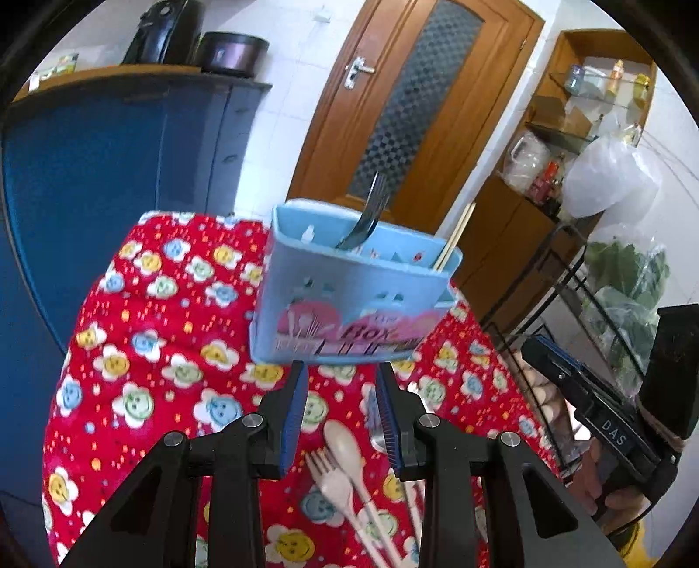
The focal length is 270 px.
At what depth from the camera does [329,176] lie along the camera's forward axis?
50.85 inches

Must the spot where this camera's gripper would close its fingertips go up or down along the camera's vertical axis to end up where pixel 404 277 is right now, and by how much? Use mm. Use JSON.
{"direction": "up", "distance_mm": 52}

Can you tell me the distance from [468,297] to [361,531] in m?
1.097

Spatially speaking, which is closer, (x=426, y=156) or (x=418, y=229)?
(x=426, y=156)

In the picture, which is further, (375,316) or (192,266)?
(192,266)

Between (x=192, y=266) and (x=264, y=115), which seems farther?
(x=264, y=115)

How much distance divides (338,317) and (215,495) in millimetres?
174

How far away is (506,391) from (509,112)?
1.445 m

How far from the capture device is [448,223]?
1448 millimetres

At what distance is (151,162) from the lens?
49.4cm

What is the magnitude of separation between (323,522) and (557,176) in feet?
4.166

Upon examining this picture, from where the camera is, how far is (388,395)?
0.095 metres

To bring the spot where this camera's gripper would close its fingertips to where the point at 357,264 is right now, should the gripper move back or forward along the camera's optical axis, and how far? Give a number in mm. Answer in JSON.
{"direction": "forward", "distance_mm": 52}

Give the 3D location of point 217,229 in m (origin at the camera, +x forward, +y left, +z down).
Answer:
(0.363, 0.190, -0.105)

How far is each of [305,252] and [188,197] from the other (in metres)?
0.893

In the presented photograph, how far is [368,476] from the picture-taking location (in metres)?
0.194

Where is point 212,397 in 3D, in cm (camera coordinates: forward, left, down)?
(19.1, 10.6, 7.9)

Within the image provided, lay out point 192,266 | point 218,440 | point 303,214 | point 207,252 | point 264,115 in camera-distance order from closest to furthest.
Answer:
1. point 218,440
2. point 303,214
3. point 192,266
4. point 207,252
5. point 264,115

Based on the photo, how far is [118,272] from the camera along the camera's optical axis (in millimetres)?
247

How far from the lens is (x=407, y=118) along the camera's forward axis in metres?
1.084

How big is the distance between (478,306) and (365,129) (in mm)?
973

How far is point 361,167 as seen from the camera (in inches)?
49.86

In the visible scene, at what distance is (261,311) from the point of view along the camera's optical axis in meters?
0.213

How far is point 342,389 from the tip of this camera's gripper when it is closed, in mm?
124

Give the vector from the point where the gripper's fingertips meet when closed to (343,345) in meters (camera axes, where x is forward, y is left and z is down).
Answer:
(0.118, 0.001, 0.008)

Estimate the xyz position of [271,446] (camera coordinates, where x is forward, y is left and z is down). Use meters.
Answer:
(0.071, 0.022, 0.045)

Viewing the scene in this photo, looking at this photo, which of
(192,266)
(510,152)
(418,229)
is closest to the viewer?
(192,266)
